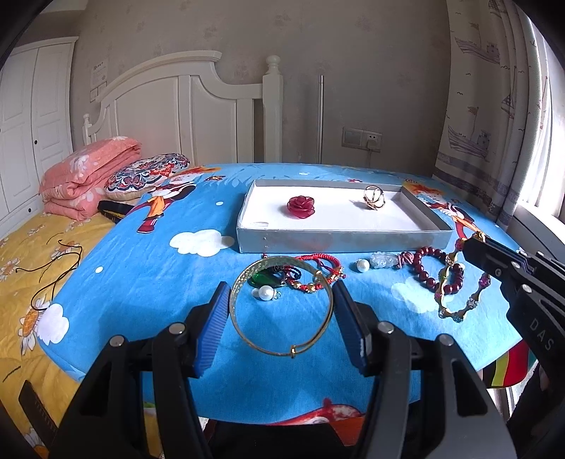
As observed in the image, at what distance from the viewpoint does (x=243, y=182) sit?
0.466 m

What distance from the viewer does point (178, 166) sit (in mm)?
711

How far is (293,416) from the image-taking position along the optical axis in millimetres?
103

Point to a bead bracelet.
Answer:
[438,269]

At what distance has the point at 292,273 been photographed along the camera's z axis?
212mm

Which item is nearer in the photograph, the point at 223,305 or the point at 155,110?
the point at 223,305

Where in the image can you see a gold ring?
(373, 197)

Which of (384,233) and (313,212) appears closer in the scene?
(384,233)

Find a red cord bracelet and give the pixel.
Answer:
[331,259]

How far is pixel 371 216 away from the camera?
32.8cm

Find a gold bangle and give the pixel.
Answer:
[280,307]

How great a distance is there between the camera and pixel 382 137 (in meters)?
0.807

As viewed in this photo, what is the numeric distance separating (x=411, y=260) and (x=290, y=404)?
194mm

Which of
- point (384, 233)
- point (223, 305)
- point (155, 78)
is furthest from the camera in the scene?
point (155, 78)

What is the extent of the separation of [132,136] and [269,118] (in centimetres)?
86.6

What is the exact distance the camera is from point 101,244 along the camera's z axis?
0.254 m

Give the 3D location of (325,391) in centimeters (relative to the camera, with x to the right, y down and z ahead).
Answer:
(3.0, 10.8, 11.8)

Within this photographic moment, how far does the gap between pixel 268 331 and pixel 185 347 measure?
106 mm

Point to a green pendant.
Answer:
[261,278]

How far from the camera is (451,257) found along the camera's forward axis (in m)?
0.138

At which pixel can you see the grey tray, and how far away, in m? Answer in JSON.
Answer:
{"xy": [343, 238], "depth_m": 0.237}

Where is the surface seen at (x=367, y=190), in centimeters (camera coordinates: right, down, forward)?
(16.1, -8.0, 38.4)

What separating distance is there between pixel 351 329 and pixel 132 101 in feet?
4.709
